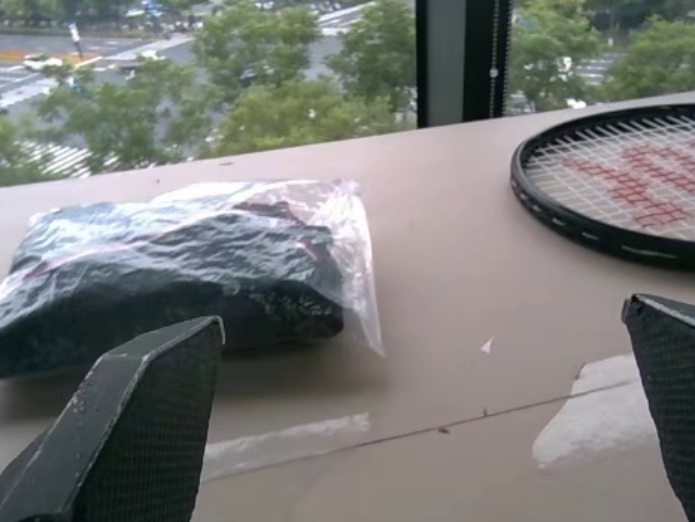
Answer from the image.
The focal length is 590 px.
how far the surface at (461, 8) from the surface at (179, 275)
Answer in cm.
77.7 centimetres.
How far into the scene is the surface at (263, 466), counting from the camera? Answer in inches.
9.6 inches.
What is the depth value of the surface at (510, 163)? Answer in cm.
46.7 centimetres.
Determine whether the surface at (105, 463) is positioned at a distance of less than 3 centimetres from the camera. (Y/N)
N.
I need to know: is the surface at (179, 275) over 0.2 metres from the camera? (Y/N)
Y.
